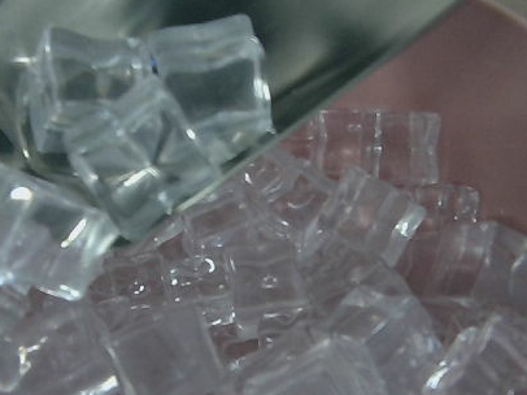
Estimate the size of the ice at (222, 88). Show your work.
True size ≈ 2.5 cm
Edges: (194, 25), (250, 148)
Size in pixels = √((250 - 194)² + (148 - 25)²) = 135 px
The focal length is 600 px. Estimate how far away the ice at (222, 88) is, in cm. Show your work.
Depth = focal length · true size / size in pixels = 600 · 2.5 / 135 = 11.1 cm
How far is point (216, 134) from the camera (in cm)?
10.7
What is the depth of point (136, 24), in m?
0.12
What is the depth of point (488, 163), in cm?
18.3
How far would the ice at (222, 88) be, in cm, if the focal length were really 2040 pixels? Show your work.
Depth = focal length · true size / size in pixels = 2040 · 2.5 / 135 = 37.8 cm
